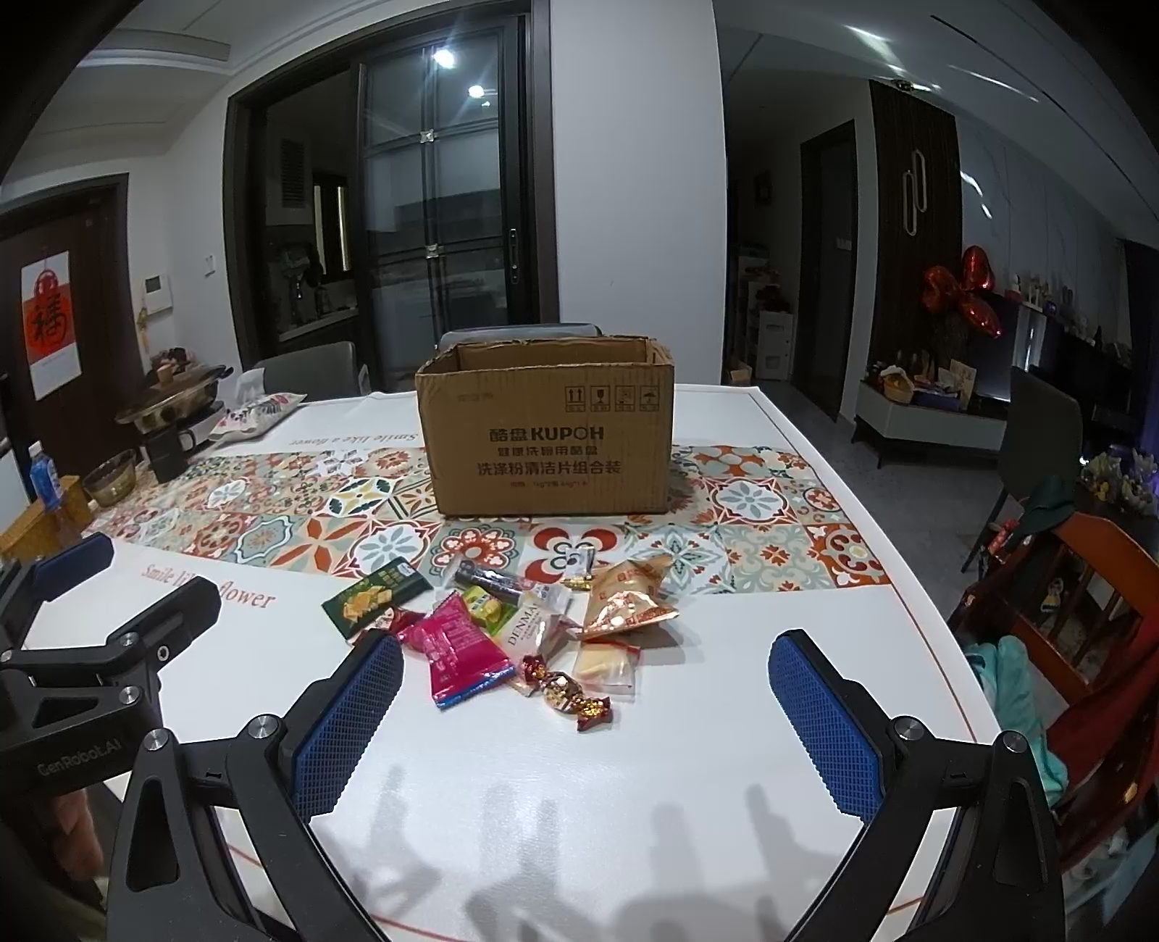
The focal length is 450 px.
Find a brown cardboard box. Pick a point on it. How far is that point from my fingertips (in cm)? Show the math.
Where the fingertips would meet: at (590, 622), depth ≈ 12.9 cm
Brown cardboard box: at (529, 427), depth ≈ 39.2 cm
Forward = object depth − fingertip depth = 39.2 − 12.9 = 26.3 cm
Right of the fingertips ≈ -5.2 cm
Down from the fingertips ≈ -10.1 cm
Total distance = √(forward² + right² + down²) = √(26.3² + (-5.2)² + (-10.1)²) = 28.6 cm
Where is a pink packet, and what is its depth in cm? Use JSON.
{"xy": [469, 662], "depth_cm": 26.9}
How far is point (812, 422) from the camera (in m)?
2.676
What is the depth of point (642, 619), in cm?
28.5
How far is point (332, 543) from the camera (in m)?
0.412
